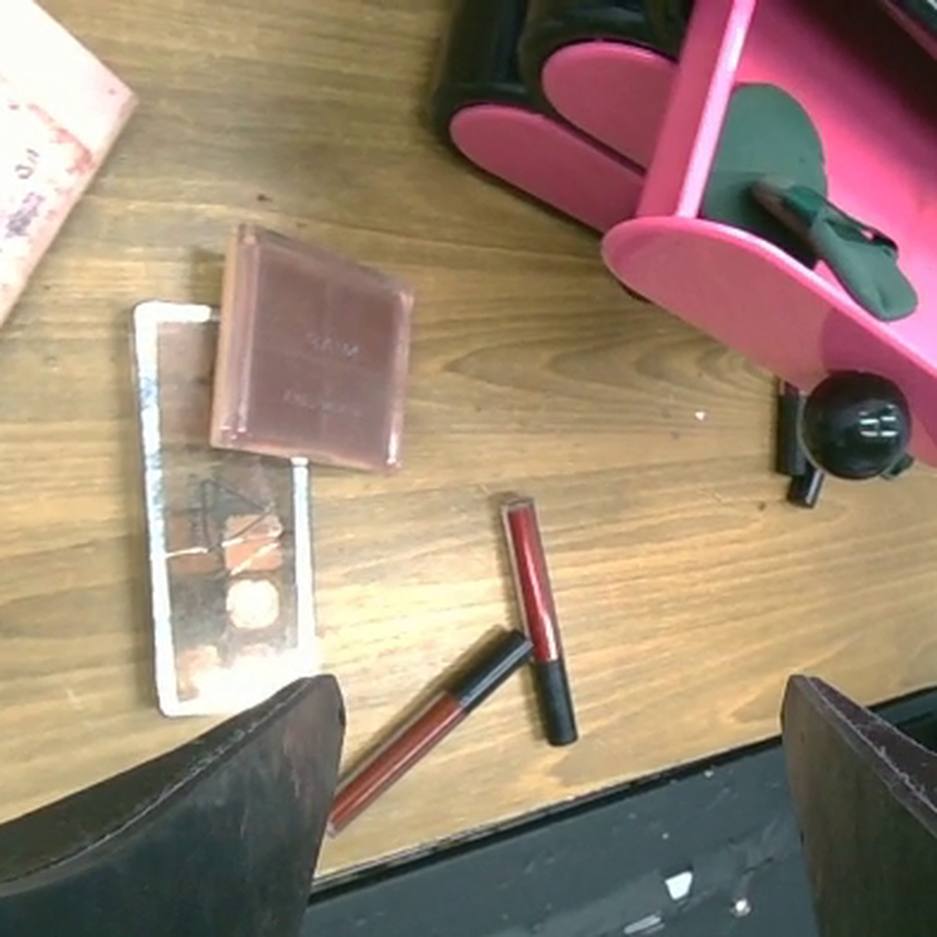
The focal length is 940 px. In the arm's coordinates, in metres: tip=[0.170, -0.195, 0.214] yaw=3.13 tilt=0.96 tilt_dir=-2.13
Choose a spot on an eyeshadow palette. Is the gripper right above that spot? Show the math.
Eyeshadow palette: pixel (230, 523)
Spot straight below the gripper: (223, 594)
Error right in the image: about 0.003 m
Error up in the image: about 0.023 m
Image right, in the arm's axes = (cos(yaw), sin(yaw)) = (cos(3.13), sin(3.13)) = (-1.000, 0.012)
Image up, in the arm's axes = (-sin(yaw), cos(yaw)) = (-0.012, -1.000)
Move = error right * image right + error up * image up = 0.003 * (-1.000, 0.012) + 0.023 * (-0.012, -1.000) = (-0.003, -0.023) m
Target = tip + move = (0.170, -0.195) + (-0.003, -0.023) = (0.167, -0.218) m
Length of the move = sqrt((-0.003)^2 + (-0.023)^2) = 0.023 m
Lined up (within 0.02 m)? 0.023 >= 0.02, so no
